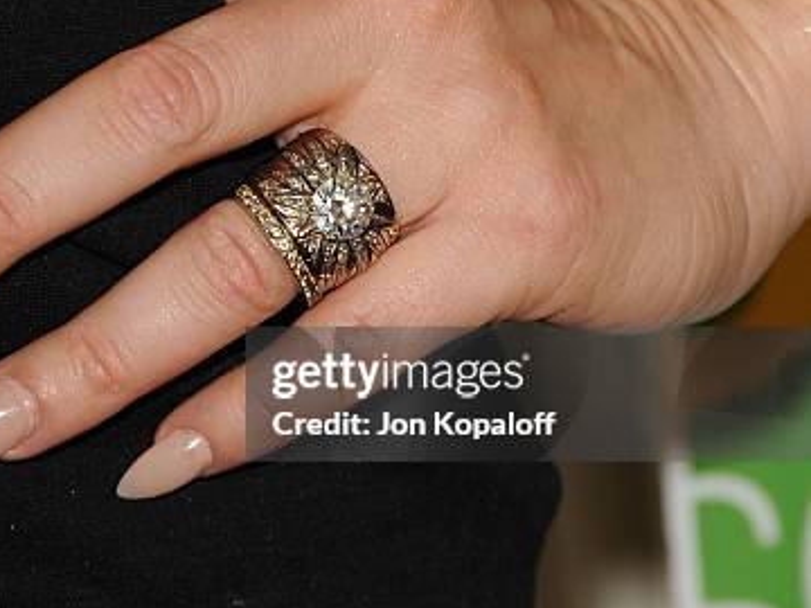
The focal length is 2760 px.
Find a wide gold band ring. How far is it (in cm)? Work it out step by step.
Pixel: (321, 210)
Edges: (289, 145), (354, 275)
Size in pixels = √((354 − 289)² + (275 − 145)²) = 145 px
Real size ≈ 2.0 cm
Depth = focal length × real size ÷ size in pixels = 2760 × 2.0 ÷ 145 = 38.1 cm
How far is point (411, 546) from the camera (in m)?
0.402
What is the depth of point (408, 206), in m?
0.383
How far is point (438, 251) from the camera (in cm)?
38.5
